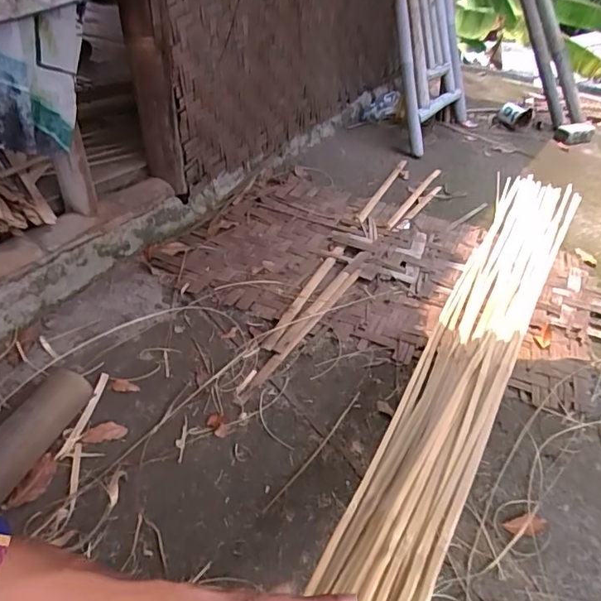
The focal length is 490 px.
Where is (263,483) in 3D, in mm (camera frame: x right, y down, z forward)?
(-63, 314, 851)

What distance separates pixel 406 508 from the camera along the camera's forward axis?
24.79 inches

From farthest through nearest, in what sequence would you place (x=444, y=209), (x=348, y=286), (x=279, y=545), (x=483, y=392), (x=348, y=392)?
1. (x=444, y=209)
2. (x=348, y=286)
3. (x=348, y=392)
4. (x=483, y=392)
5. (x=279, y=545)

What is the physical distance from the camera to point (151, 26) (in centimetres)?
107.4

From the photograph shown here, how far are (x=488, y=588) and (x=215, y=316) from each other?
754 millimetres

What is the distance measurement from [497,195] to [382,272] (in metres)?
0.739

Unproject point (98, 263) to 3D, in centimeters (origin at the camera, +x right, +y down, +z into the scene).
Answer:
(-49.5, -9.0, 120.8)

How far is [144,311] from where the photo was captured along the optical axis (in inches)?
46.02

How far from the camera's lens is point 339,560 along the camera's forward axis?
0.566m

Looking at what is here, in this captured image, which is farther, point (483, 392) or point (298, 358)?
point (298, 358)

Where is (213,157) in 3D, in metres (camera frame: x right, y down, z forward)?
(-0.261, -0.427, 1.475)

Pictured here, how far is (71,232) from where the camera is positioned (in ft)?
3.678

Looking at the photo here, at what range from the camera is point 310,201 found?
1620 mm

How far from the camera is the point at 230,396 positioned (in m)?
0.988

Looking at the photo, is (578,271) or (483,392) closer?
(483,392)

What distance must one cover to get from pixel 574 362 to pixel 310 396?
0.628 metres

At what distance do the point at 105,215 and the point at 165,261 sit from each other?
0.184 metres

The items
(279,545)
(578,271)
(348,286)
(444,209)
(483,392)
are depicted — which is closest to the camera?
(279,545)

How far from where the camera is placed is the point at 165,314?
115.6 centimetres

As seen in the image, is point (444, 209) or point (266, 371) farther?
point (444, 209)

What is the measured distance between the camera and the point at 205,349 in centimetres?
109.1

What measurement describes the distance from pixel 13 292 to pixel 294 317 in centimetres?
59.9

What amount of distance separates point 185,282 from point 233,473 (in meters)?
0.544
